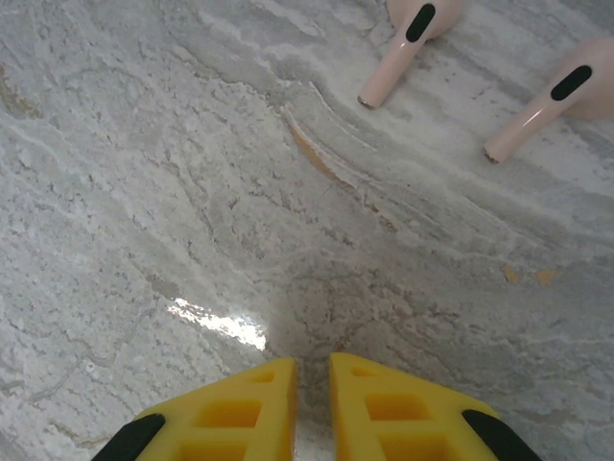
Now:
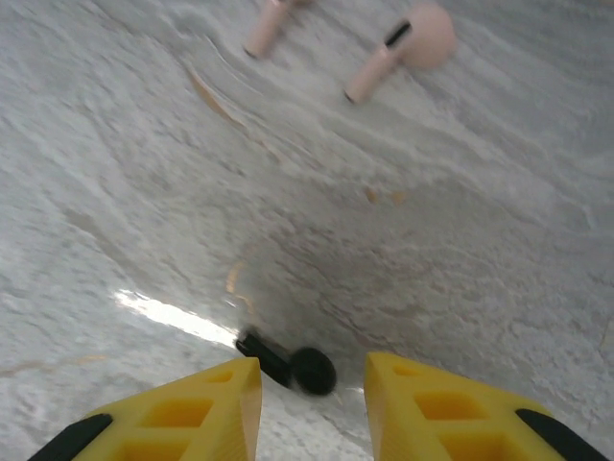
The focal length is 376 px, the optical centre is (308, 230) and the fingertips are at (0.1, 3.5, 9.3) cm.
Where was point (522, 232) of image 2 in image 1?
out of view
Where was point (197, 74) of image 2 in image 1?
[298, 126]
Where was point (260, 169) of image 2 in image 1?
[371, 238]
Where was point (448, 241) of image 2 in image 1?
[610, 334]
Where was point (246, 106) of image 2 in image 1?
[356, 163]
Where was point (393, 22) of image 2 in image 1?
[552, 62]
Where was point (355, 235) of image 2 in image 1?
[487, 321]
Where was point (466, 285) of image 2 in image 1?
out of view
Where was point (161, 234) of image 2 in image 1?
[253, 308]
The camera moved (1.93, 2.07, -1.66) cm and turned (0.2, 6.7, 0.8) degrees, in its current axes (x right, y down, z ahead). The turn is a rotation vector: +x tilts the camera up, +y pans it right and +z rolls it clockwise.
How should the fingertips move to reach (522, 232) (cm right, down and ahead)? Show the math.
Same point in image 1: out of view, so can't triangulate
Depth by eye ≈ 11.0 cm
Right of the camera = (x - centre x) · depth / focal length = (522 - 308) · 11.0 / 376 = 6.3 cm
Down from the camera = (y - centre y) · depth / focal length = (232 - 230) · 11.0 / 376 = 0.1 cm
From the fingertips = (right, down, depth) - fingertips = (6.3, 0.1, 11.0) - (0.1, 3.5, 9.3) = (6.2, -3.4, 1.7) cm
Between the fingers? no
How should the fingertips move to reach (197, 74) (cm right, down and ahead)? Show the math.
Same point in image 1: (298, 126)
Lens distortion: small
Without the rotation = (298, 126) rotated by (-0.2, -6.7, -0.8) degrees = (252, 127)
Parallax in x = 252 - 197 = 55 px
Pixels from centre = 252 - 308 = -56 px
Depth = (focal length · move right - pixels from centre · move ahead) / parallax = (376 · 1.93 - (-56) · (-1.66)) / 55 = (725.68 - 92.96) / 55 = 632.72 / 55 = 11.5 cm
Right of the camera = (x - centre x) · depth / focal length = (197 - 308) · 11.5 / 376 = -3.4 cm
Down from the camera = (y - centre y) · depth / focal length = (74 - 230) · 11.5 / 376 = -4.8 cm
From the fingertips = (right, down, depth) - fingertips = (-3.4, -4.8, 11.5) - (0.1, 3.5, 9.3) = (-3.5, -8.3, 2.2) cm
Between the fingers? no
